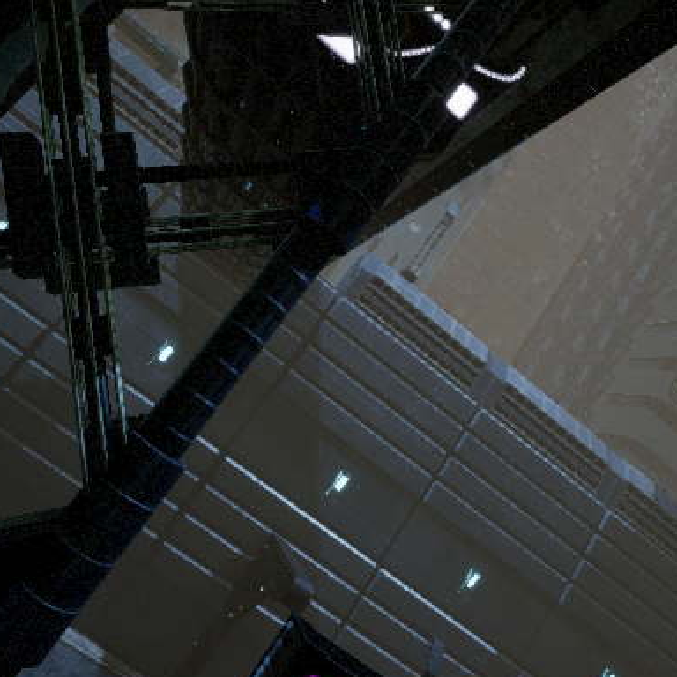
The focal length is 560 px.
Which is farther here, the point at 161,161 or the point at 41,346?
the point at 161,161

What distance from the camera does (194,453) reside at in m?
16.3

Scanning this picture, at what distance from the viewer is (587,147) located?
68.6 m

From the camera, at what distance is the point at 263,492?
16862 millimetres

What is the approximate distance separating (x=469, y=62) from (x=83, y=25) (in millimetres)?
3010

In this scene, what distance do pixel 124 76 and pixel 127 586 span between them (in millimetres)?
14928

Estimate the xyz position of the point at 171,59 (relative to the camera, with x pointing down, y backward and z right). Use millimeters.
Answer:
(-10105, -19607, -6036)

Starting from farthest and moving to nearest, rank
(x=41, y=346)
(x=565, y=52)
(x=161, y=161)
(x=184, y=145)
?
1. (x=161, y=161)
2. (x=41, y=346)
3. (x=184, y=145)
4. (x=565, y=52)

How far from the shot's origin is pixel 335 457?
58.2 feet

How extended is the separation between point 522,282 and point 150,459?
64136 mm

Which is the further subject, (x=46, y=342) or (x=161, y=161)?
(x=161, y=161)

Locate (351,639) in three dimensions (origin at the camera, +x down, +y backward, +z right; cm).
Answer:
(894, -1744, 35)

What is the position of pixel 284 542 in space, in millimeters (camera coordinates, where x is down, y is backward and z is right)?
(5896, -16774, -1609)

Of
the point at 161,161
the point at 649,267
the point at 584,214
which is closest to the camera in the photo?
the point at 161,161

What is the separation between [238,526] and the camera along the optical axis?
54.5ft

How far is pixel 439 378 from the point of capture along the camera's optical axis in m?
18.6

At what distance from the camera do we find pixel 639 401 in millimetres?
37055

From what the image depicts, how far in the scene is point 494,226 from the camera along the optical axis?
63.1 meters

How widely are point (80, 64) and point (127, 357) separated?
45.2ft

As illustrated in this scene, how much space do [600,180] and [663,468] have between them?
4412 centimetres

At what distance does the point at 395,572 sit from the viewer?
1837cm

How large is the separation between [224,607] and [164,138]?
45.4 ft

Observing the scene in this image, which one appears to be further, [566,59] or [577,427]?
[577,427]
